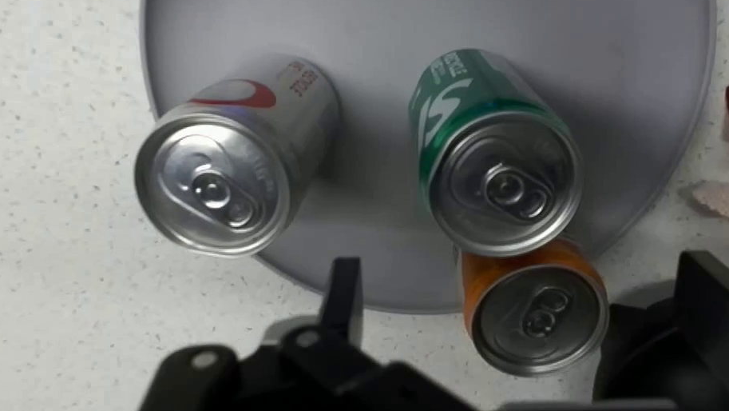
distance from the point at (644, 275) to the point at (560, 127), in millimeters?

185 millimeters

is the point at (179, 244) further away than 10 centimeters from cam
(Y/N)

Y

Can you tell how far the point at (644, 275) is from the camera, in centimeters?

32.6 centimeters

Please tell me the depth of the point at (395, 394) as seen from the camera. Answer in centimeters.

9.2 centimeters

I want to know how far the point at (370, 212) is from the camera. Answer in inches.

12.6 inches

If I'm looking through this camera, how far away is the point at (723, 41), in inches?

10.7 inches

